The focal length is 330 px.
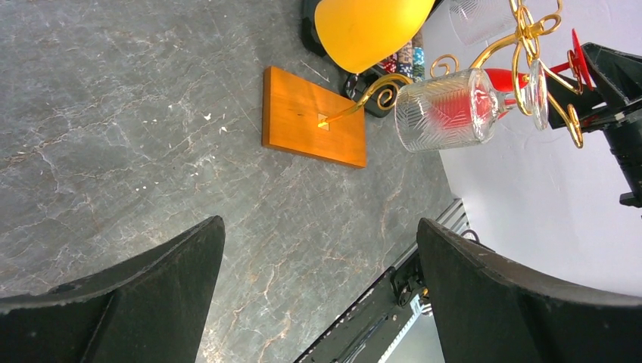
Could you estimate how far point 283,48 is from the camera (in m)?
0.523

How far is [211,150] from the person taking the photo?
41.1 cm

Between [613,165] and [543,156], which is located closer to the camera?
[613,165]

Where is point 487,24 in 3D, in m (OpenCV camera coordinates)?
(0.202, -0.198, 0.406)

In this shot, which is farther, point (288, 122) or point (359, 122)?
point (359, 122)

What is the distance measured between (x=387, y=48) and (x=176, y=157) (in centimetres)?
26.2

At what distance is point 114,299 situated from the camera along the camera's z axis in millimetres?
69

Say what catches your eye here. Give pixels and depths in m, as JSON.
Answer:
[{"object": "rack", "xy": [353, 110], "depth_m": 0.490}]

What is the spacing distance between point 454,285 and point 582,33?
0.786 metres

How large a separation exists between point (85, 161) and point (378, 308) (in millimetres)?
495

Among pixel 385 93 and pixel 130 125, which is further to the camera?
pixel 385 93

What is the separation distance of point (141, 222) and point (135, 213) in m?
0.012

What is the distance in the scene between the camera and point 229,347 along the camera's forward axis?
39.0 cm

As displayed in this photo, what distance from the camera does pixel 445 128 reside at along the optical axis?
283mm

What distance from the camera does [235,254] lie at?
0.413 m

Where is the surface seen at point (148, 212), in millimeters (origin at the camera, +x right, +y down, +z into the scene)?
(-190, 32, 349)

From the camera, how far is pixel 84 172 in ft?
1.030

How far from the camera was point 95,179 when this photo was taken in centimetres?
32.0
